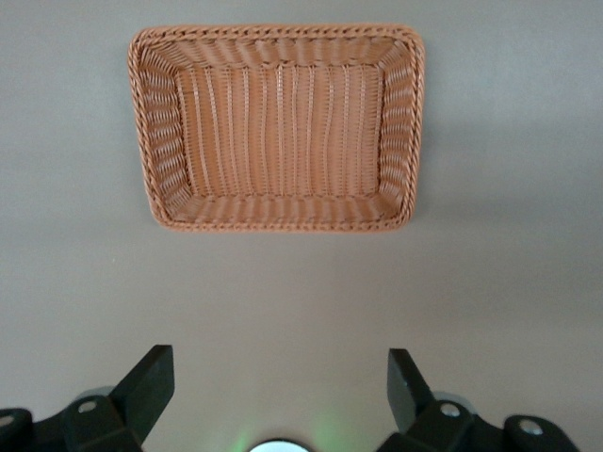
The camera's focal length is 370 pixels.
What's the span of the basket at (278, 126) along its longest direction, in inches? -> I'd guess 13.5 inches.
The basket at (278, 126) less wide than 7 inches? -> No
